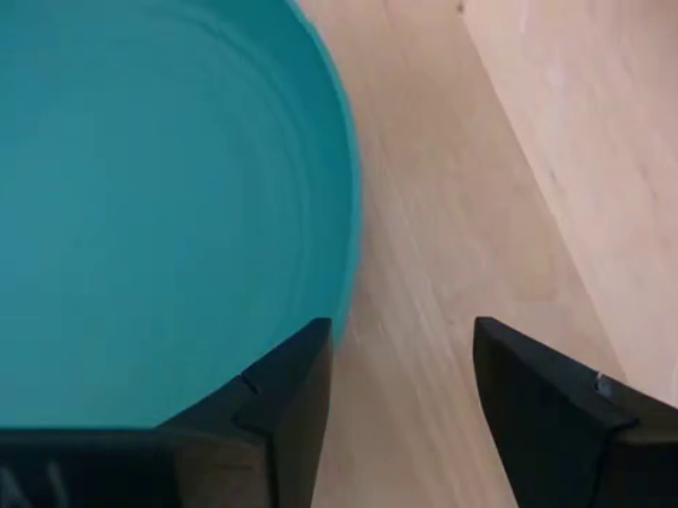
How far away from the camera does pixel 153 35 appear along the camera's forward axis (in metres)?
0.18

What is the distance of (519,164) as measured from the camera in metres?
0.16

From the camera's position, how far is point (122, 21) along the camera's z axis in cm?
18.2

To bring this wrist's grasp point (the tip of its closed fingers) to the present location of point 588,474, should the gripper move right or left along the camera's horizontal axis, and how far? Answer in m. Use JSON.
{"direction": "right", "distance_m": 0.019}

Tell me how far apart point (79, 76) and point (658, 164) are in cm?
21.5

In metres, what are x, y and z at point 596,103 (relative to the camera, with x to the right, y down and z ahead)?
(0.091, -0.053, 0.156)

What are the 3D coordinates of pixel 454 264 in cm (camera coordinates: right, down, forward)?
(3.8, 0.4, 15.0)

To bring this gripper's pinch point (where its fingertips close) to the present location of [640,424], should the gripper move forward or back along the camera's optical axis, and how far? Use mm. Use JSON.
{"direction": "back", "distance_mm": 51}

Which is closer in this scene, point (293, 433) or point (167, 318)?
point (293, 433)

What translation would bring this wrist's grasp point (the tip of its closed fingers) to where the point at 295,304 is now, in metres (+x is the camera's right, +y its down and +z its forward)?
(-0.029, -0.003, 0.042)

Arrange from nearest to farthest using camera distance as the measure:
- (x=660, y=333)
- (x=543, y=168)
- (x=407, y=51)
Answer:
(x=660, y=333) < (x=543, y=168) < (x=407, y=51)

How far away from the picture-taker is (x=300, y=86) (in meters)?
0.16

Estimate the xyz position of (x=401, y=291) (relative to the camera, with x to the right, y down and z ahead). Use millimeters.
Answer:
(21, 12, 150)

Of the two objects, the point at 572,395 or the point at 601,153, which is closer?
the point at 572,395

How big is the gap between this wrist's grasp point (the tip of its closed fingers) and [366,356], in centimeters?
4.1

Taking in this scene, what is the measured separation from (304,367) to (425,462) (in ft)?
0.26

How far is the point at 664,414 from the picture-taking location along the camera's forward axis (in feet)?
0.20

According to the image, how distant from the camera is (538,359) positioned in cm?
7.9

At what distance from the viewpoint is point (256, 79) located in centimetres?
16.9

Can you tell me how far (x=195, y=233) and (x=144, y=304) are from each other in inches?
1.19

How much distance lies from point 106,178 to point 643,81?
19.8cm

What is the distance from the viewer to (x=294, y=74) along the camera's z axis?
0.16 m

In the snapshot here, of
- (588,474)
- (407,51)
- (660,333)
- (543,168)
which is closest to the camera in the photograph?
(588,474)

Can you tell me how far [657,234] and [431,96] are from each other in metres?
0.09

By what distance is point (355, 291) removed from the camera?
153 millimetres

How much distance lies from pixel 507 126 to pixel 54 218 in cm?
17.0

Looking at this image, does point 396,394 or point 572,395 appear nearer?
point 572,395
